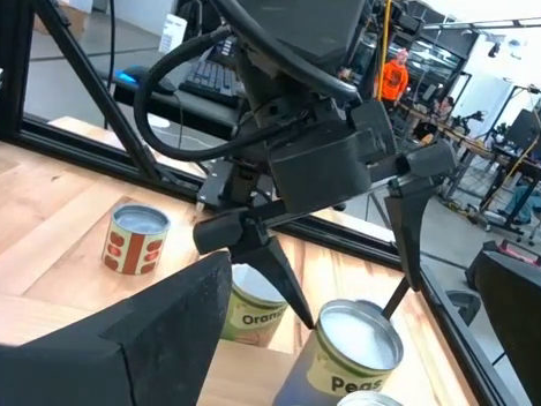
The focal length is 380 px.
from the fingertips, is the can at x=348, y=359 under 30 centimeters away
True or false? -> true
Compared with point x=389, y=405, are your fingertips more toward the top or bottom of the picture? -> top
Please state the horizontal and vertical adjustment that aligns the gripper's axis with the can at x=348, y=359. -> right by 0.5 centimeters; down by 13.0 centimeters
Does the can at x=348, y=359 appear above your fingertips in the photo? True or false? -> false
